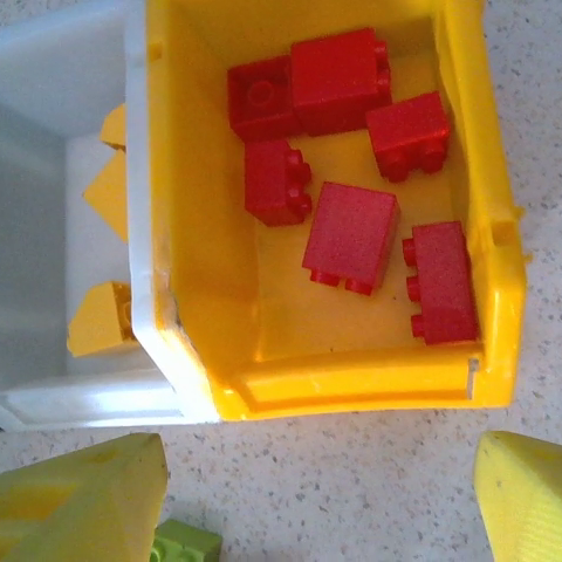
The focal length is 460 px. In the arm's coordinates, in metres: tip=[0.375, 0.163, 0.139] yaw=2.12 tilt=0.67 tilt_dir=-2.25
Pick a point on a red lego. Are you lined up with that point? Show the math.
Red lego: pixel (353, 231)
Going straight down, the gripper lands at: (379, 410)
Error right in the picture ≈ -0.008 m
Error up in the picture ≈ 0.073 m
Picture right, in the arm's axes = (cos(yaw), sin(yaw)) = (cos(2.12), sin(2.12)) = (-0.522, 0.853)
Picture up, in the arm's axes = (-sin(yaw), cos(yaw)) = (-0.853, -0.522)
Move = error right × picture right + error up × picture up = -0.008 × (-0.522, 0.853) + 0.073 × (-0.853, -0.522) = (-0.058, -0.045) m
Target = tip + move = (0.375, 0.163) + (-0.058, -0.045) = (0.317, 0.118) m
Distance to move = √((-0.058)² + (-0.045)²) = 0.073 m
Lined up (within 0.02 m)? 0.073 ≥ 0.02, so no
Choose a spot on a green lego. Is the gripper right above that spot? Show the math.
Green lego: pixel (178, 541)
Going straight down, the gripper lands at: (379, 410)
Error right in the picture ≈ -0.100 m
Error up in the picture ≈ -0.064 m
Picture right, in the arm's axes = (cos(yaw), sin(yaw)) = (cos(2.12), sin(2.12)) = (-0.522, 0.853)
Picture up, in the arm's axes = (-sin(yaw), cos(yaw)) = (-0.853, -0.522)
Move = error right × picture right + error up × picture up = -0.100 × (-0.522, 0.853) + (-0.064) × (-0.853, -0.522) = (0.107, -0.052) m
Target = tip + move = (0.375, 0.163) + (0.107, -0.052) = (0.482, 0.111) m
Distance to move = √(0.107² + (-0.052)²) = 0.119 m
Lined up (within 0.02 m)? 0.119 ≥ 0.02, so no
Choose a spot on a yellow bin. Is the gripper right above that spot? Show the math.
Yellow bin: pixel (254, 342)
Going straight down, the gripper lands at: (379, 410)
Error right in the picture ≈ -0.061 m
Error up in the picture ≈ 0.029 m
Picture right, in the arm's axes = (cos(yaw), sin(yaw)) = (cos(2.12), sin(2.12)) = (-0.522, 0.853)
Picture up, in the arm's axes = (-sin(yaw), cos(yaw)) = (-0.853, -0.522)
Move = error right × picture right + error up × picture up = -0.061 × (-0.522, 0.853) + 0.029 × (-0.853, -0.522) = (0.007, -0.067) m
Target = tip + move = (0.375, 0.163) + (0.007, -0.067) = (0.382, 0.096) m
Distance to move = √(0.007² + (-0.067)²) = 0.067 m
Lined up (within 0.02 m)? 0.067 ≥ 0.02, so no
